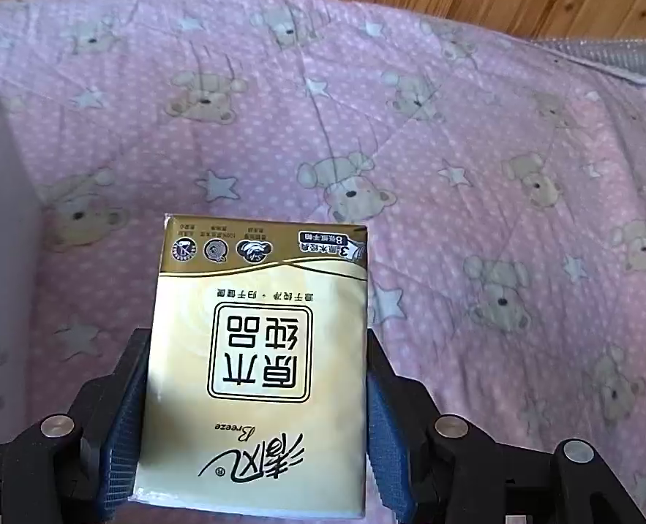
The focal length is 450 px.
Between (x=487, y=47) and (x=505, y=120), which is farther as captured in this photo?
(x=487, y=47)

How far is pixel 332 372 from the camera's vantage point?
0.104m

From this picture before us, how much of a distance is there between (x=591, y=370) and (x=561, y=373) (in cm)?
3.4

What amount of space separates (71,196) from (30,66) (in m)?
0.154

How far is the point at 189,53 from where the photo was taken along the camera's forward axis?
338mm

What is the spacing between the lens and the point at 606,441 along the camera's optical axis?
0.263 m

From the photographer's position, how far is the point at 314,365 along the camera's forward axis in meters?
0.104

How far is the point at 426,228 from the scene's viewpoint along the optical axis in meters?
0.308

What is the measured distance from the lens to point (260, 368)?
0.102 meters

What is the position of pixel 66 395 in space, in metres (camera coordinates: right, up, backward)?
(-0.130, -0.073, -0.201)

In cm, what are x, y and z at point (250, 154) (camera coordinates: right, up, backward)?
(-4.9, 7.4, -30.2)

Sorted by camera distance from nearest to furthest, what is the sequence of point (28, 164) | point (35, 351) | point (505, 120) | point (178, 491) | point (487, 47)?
point (178, 491), point (35, 351), point (28, 164), point (505, 120), point (487, 47)

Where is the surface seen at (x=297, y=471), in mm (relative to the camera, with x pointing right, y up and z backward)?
(-4, -48, -95)

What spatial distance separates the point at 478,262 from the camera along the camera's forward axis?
0.306 meters

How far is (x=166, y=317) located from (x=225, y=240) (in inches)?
0.95

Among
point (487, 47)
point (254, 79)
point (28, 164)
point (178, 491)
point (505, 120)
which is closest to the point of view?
point (178, 491)

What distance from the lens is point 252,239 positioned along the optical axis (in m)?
0.112

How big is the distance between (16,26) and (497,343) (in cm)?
48.8

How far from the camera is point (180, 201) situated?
271 millimetres

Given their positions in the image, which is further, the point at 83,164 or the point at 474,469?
the point at 83,164

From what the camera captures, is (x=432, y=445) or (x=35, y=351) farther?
(x=35, y=351)

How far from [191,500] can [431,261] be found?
0.773 ft

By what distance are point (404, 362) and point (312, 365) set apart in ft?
0.545
